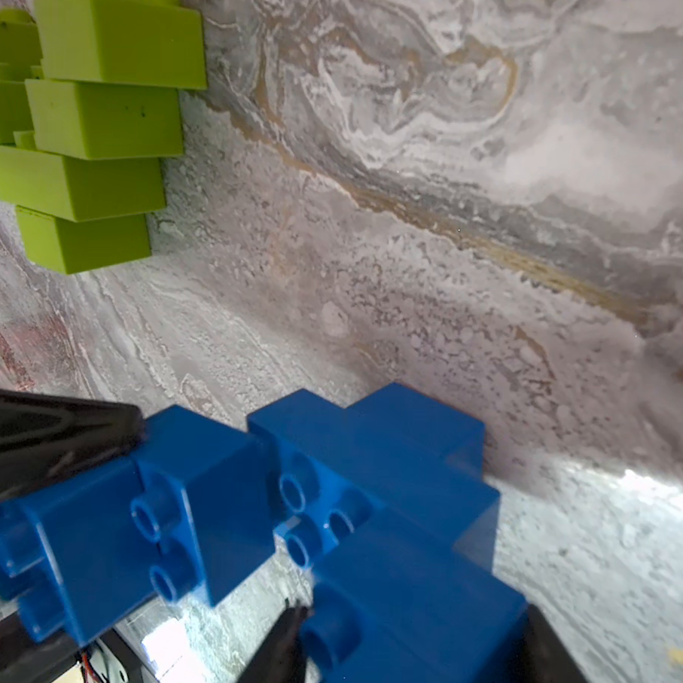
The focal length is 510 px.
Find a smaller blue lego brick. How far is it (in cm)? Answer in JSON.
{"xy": [394, 583], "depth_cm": 8.6}
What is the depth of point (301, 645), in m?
0.088
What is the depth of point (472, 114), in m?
0.110
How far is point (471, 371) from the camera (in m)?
0.130
